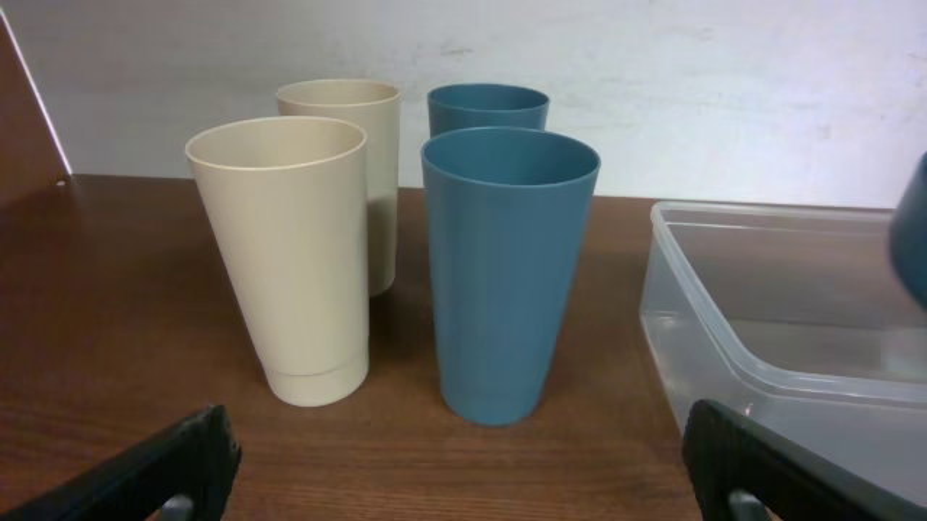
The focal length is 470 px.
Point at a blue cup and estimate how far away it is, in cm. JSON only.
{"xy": [484, 295], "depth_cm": 23.8}
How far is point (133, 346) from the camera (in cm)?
35.0
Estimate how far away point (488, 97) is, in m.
0.366
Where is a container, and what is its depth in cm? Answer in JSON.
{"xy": [784, 319], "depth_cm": 39.0}
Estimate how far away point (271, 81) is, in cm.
56.8
